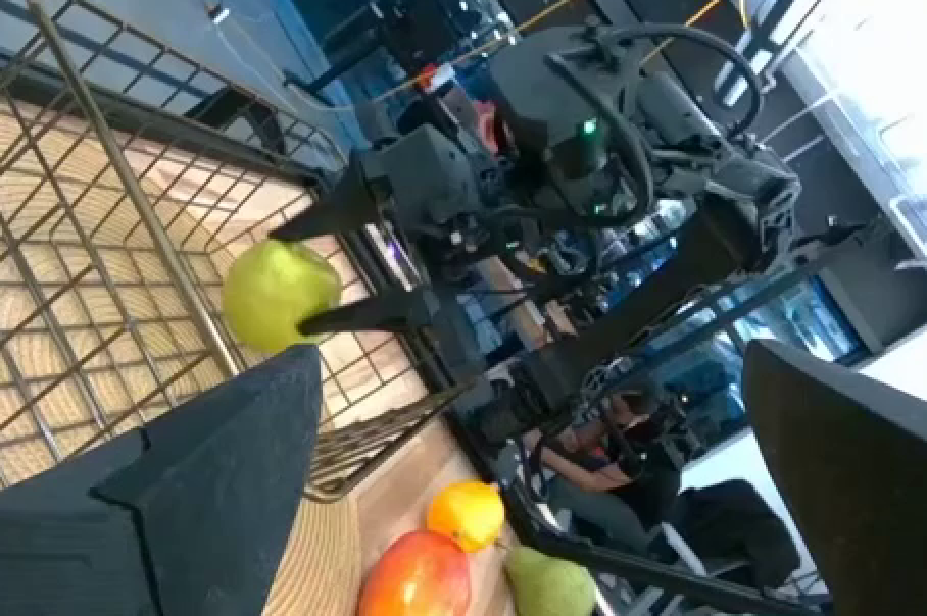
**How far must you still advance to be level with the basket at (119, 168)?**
The basket lies ahead of the gripper tips, along the gripper axis, by 111 millimetres.

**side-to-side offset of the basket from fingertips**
The left/right displacement of the basket relative to the tool tip is 123 millimetres left.

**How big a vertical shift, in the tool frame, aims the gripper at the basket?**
In the wrist view, the vertical jog that puts the tool tip in line with the basket is 10 millimetres up.

